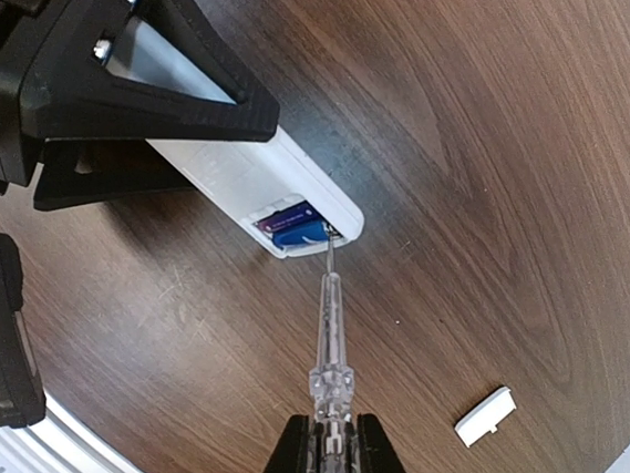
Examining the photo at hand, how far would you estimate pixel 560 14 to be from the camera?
196mm

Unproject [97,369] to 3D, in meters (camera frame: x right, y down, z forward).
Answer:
(-0.125, 0.076, 0.183)

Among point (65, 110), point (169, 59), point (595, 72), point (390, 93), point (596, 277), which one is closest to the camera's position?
point (65, 110)

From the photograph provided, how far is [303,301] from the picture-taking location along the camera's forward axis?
19.7 cm

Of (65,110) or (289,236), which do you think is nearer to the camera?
(65,110)

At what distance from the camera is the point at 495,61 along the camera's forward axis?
0.193 metres

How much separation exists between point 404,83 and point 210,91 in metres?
0.118

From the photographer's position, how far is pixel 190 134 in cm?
10.0

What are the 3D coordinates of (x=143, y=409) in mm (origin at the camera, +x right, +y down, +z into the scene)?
(-102, 102, 191)

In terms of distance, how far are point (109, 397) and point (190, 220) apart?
12.0 cm

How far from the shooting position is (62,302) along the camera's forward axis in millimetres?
173

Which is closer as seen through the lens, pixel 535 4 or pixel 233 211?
pixel 233 211

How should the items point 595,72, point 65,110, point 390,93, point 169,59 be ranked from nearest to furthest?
1. point 65,110
2. point 169,59
3. point 390,93
4. point 595,72

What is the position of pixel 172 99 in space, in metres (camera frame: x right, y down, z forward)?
(-0.037, -0.036, 0.089)

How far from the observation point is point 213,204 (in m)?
0.180

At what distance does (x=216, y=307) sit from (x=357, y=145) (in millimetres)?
110

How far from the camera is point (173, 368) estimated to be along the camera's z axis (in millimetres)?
191

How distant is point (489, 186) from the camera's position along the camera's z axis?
206 mm

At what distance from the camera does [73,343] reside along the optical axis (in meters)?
0.177

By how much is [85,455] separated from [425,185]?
0.277 metres

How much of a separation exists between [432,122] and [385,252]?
7.6 centimetres

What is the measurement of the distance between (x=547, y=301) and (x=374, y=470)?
0.229 m

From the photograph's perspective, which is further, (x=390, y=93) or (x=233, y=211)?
(x=390, y=93)
